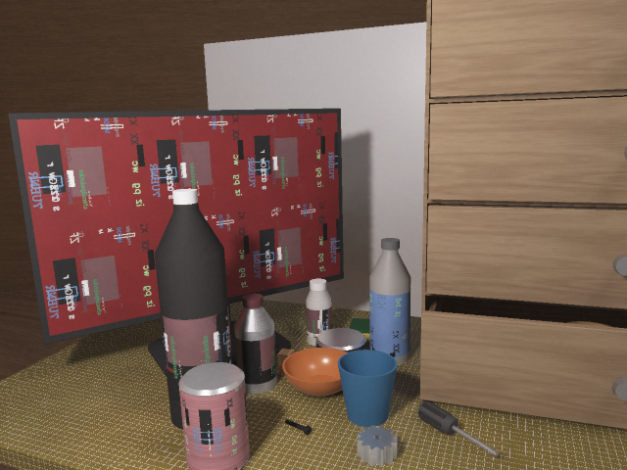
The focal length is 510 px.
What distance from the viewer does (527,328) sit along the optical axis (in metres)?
0.642

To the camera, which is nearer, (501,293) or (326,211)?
(501,293)

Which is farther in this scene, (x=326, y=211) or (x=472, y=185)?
(x=326, y=211)

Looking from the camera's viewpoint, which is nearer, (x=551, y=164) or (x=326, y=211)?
(x=551, y=164)

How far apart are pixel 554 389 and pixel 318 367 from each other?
33.6 centimetres

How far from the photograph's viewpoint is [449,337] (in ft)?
2.221

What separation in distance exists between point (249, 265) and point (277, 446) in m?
0.355

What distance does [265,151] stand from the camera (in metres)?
0.885

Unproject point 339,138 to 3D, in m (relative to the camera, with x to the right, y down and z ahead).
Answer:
(0.049, -0.183, 0.960)

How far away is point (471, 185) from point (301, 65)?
68.3cm

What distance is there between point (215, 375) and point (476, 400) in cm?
35.4

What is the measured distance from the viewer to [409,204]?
1195mm

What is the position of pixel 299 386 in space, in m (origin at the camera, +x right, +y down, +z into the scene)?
(-0.020, 0.214, 0.716)

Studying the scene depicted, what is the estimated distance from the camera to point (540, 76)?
62.6cm

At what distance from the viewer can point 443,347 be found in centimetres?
68.3

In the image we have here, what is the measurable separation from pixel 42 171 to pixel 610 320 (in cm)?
88.9

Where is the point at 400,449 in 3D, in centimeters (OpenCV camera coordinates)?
(10.5, 26.0, 61.4)

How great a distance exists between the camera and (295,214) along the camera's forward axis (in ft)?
3.076

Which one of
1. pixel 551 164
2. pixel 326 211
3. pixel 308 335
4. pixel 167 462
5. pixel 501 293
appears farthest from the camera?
pixel 326 211

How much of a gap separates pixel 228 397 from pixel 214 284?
0.144 m

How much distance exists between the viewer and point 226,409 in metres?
0.557

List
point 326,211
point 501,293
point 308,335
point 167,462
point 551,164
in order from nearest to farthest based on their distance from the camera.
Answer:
1. point 167,462
2. point 551,164
3. point 501,293
4. point 308,335
5. point 326,211

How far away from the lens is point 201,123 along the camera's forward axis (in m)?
0.817
